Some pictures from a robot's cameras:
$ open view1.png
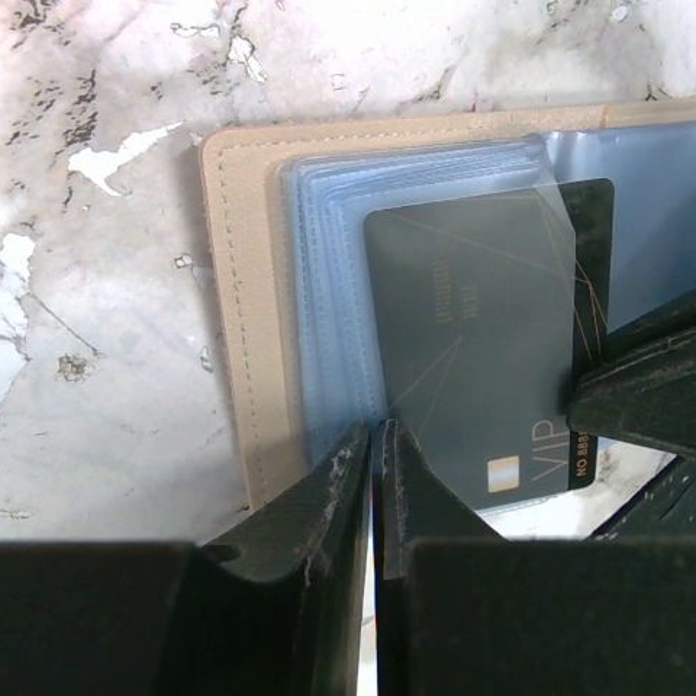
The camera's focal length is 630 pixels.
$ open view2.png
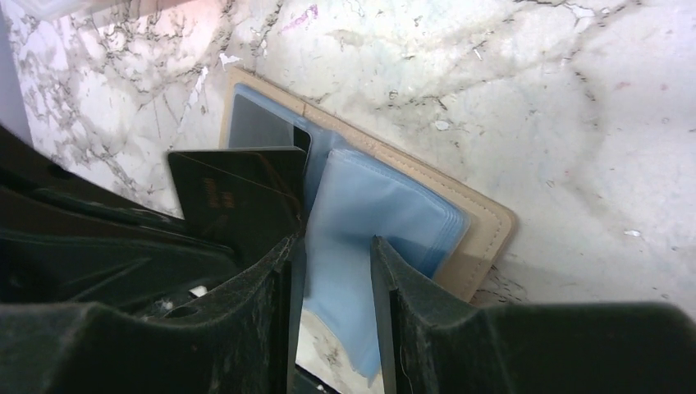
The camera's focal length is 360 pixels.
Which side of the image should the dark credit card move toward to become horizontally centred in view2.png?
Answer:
Right.
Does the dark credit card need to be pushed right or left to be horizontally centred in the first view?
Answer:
Left.
